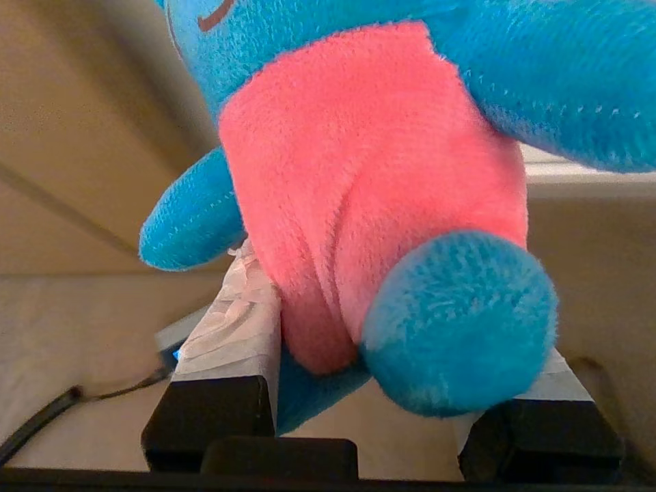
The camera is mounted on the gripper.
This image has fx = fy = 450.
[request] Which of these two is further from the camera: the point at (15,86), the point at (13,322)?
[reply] point at (13,322)
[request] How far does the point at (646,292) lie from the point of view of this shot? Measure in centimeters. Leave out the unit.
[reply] 69.8
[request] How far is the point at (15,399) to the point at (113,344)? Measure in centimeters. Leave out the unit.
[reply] 18.3
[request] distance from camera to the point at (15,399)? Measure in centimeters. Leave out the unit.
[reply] 71.3
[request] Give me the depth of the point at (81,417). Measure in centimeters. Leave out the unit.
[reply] 69.5
